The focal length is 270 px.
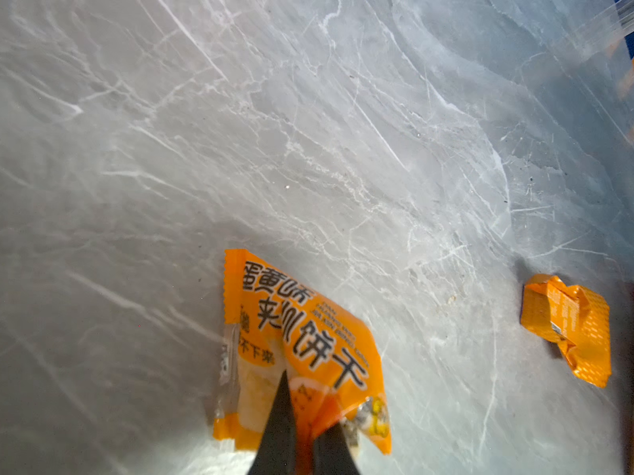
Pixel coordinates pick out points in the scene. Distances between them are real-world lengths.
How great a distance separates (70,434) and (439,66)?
31.0 cm

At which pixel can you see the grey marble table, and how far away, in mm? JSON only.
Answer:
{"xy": [137, 164], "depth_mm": 118}

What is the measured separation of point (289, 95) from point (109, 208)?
0.365ft

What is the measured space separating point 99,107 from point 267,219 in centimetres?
9.0

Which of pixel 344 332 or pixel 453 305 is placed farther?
pixel 453 305

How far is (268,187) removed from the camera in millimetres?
144

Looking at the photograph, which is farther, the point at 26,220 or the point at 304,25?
the point at 304,25

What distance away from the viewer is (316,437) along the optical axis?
6.6cm

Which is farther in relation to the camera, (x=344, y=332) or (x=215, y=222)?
(x=215, y=222)

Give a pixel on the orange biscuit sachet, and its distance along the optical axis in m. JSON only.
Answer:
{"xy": [302, 328], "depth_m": 0.087}

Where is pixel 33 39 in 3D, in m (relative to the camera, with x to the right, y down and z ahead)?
(-0.124, -0.081, 0.108)

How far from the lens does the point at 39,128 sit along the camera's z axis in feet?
0.342

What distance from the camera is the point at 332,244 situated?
0.156 meters

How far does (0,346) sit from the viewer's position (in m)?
0.091

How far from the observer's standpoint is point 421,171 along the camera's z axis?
0.197 m

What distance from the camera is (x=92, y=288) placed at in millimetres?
104

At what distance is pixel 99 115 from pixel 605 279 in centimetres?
43.1

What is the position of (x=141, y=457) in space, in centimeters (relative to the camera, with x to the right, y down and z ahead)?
(-7.0, 8.2, 10.4)

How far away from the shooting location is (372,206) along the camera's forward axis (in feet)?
0.568
